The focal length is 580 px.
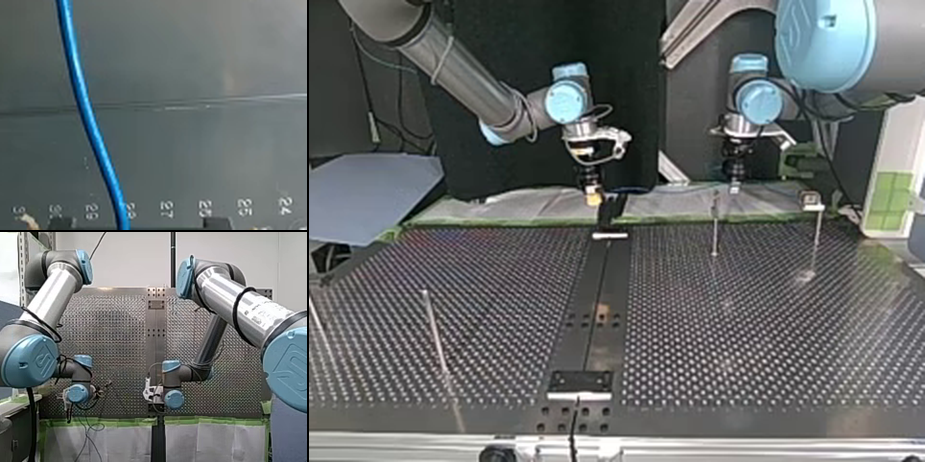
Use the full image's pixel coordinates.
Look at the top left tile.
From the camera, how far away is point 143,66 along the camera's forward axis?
284mm

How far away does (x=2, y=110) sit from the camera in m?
0.294

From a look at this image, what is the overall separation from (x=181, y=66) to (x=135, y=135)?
4.1cm

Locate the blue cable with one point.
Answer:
(81,92)

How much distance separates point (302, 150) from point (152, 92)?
0.257 ft

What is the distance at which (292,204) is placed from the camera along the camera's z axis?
0.956 feet

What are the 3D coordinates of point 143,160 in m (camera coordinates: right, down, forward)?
(-0.005, 0.023, 0.293)

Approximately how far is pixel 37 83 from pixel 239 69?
9.9 centimetres

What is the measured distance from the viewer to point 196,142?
11.39 inches

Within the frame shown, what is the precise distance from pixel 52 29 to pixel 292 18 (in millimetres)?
113

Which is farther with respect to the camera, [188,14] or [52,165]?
[52,165]

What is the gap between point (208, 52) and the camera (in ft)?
0.919

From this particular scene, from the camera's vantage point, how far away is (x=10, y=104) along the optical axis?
0.293 metres

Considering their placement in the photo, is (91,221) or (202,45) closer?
(202,45)

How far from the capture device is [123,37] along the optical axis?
0.282 meters

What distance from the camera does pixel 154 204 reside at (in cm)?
29.7

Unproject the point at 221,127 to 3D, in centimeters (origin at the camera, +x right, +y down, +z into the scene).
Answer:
(3.3, 0.6, 28.7)

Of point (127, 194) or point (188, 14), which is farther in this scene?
point (127, 194)
